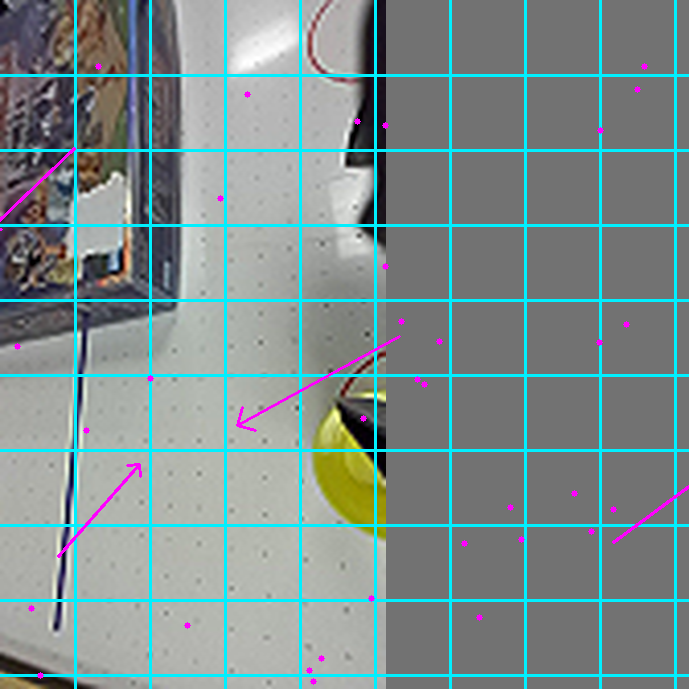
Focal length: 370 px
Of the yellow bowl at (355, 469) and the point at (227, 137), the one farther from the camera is the point at (227, 137).
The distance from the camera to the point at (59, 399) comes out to 374 mm.
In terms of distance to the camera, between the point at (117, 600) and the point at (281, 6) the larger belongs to the point at (281, 6).
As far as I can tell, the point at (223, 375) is 303 mm from the camera.
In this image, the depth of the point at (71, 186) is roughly 328 mm.
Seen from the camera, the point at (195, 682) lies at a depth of 264 mm.
